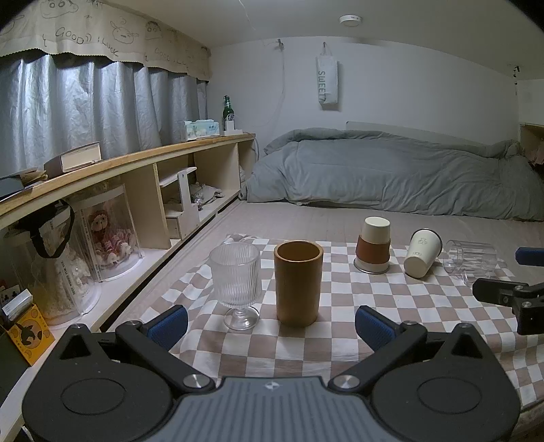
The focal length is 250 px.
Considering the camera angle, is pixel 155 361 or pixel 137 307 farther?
pixel 137 307

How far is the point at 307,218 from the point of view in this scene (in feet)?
3.303

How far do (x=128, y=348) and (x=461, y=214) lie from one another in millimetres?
1402

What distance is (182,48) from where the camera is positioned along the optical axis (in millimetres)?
981

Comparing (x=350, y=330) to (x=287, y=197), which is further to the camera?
(x=287, y=197)

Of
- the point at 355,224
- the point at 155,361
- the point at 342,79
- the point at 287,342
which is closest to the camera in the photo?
the point at 155,361

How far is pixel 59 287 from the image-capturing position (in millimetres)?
382

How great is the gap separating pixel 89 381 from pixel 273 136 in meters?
1.579

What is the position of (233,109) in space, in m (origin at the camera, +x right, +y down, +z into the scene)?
(-0.250, -0.881, 1.412)

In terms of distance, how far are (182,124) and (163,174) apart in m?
0.538

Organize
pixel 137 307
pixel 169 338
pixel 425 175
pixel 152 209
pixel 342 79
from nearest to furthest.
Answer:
pixel 169 338 < pixel 137 307 < pixel 152 209 < pixel 425 175 < pixel 342 79

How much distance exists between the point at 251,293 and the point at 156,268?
38.7cm

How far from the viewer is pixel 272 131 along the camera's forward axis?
1435mm

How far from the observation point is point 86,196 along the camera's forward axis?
1.506ft

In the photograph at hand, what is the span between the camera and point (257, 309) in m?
0.428

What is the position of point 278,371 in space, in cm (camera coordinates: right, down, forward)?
(0.8, 16.9, 32.5)

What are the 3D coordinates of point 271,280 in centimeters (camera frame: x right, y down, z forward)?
(-0.3, 6.2, 50.2)

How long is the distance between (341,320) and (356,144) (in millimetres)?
1139

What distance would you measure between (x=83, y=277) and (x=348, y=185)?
1.078 metres

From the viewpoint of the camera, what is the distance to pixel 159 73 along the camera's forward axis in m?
0.902

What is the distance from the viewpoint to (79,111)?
563mm

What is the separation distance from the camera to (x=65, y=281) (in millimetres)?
382

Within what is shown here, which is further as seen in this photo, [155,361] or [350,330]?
[350,330]
